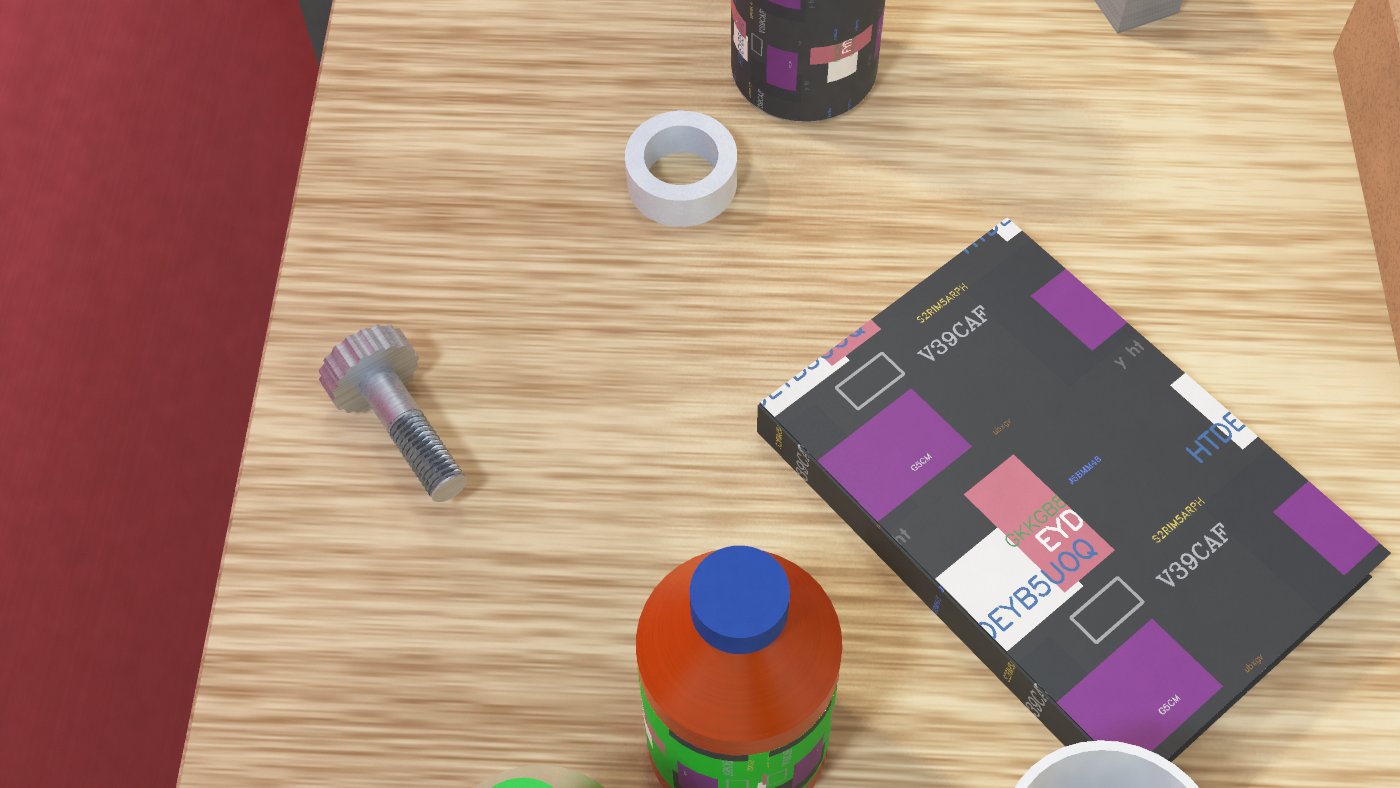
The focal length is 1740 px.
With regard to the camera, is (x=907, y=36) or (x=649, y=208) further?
(x=907, y=36)

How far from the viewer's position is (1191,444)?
669 millimetres

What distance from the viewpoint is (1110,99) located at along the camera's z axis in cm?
78.2

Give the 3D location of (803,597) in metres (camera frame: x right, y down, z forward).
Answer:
(0.033, 0.064, 0.549)

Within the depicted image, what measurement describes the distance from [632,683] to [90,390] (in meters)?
0.51

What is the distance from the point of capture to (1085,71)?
79.0cm

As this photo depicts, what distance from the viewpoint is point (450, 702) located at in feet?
2.12

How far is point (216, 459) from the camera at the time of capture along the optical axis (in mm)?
1258

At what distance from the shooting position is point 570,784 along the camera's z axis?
52.1cm

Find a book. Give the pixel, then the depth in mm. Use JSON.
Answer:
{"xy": [1068, 498], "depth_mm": 658}

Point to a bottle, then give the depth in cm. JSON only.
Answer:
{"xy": [738, 672], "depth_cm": 53.0}

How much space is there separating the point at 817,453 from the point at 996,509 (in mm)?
71

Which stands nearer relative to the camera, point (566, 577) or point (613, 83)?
point (566, 577)

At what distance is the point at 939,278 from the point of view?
27.88 inches

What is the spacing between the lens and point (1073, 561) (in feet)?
2.12

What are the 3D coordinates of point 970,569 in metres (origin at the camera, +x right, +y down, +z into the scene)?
(0.100, 0.065, 0.644)

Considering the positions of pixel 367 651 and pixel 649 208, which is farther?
pixel 649 208

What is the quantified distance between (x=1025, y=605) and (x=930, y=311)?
13.0cm

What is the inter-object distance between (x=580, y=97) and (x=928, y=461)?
24.4 centimetres
